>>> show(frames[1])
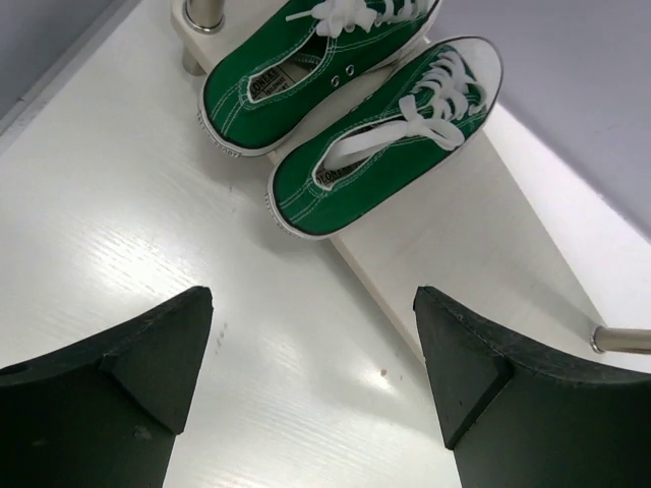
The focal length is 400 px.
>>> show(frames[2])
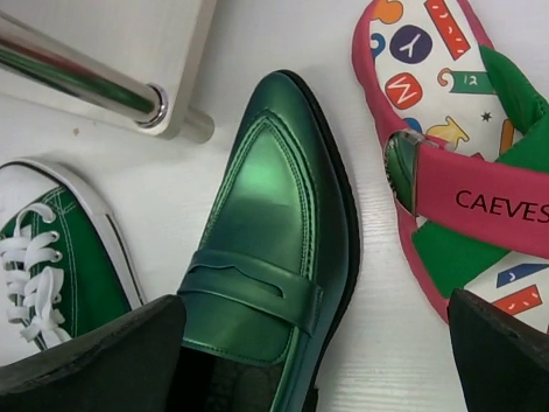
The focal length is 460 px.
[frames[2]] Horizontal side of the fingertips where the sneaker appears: left
